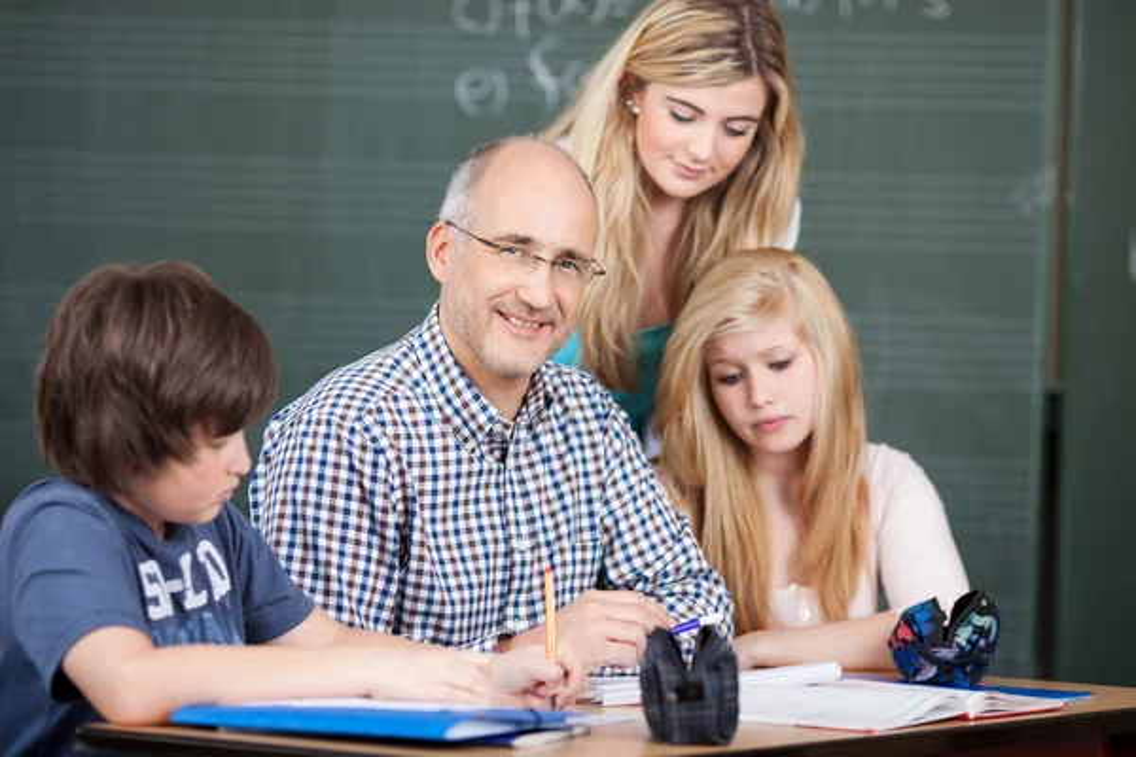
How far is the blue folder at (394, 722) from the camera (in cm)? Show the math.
Edge pixels: (179, 709), (568, 727)
Actual span: about 26.9 cm
Span in pixels = sqrt((568 - 179)^2 + (727 - 709)^2) = 389 px
Focal length: about 2760 px
Depth = focal length * actual span / span in pixels = 2760 * 26.9 / 389 = 190.9 cm
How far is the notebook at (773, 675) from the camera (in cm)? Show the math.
Edge pixels: (585, 695), (841, 672)
Actual span: about 21.8 cm
Span in pixels = sqrt((841 - 585)^2 + (695 - 672)^2) = 257 px
Depth = focal length * actual span / span in pixels = 2760 * 21.8 / 257 = 234.1 cm
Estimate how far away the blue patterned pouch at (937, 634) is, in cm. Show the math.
Edge pixels: (888, 639), (999, 638)
Actual span: about 9.6 cm
Span in pixels = sqrt((999 - 888)^2 + (639 - 638)^2) = 111 px
Depth = focal length * actual span / span in pixels = 2760 * 9.6 / 111 = 238.7 cm
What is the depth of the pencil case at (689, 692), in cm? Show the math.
Edge pixels: (703, 626), (703, 745)
Actual span: about 8.6 cm
Span in pixels = 745 - 626 = 119 px
Depth = focal length * actual span / span in pixels = 2760 * 8.6 / 119 = 199.5 cm
